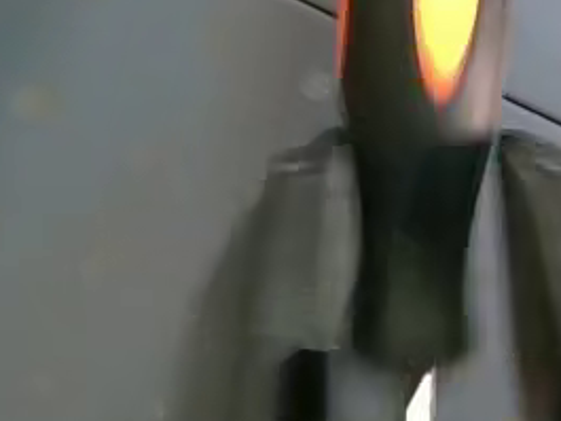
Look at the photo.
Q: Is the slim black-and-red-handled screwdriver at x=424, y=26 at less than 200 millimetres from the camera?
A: yes
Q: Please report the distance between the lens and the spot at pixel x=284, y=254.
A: 98 millimetres
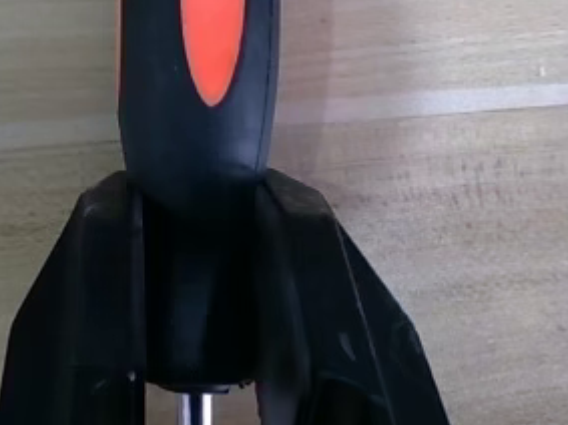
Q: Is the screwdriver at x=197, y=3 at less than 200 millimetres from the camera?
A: yes
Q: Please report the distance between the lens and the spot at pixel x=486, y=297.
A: 139 millimetres
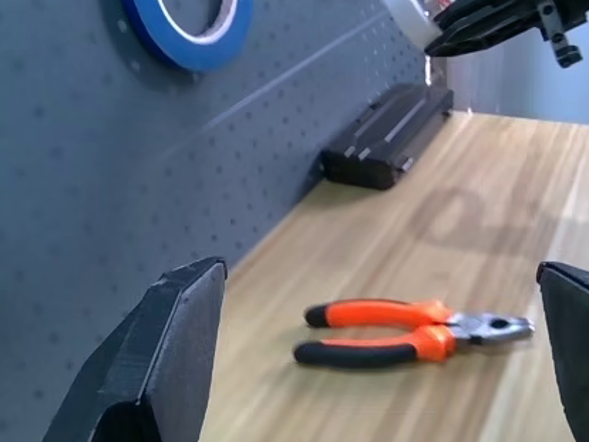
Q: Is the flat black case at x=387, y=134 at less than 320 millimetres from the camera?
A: no
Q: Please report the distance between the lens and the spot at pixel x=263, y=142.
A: 490 millimetres
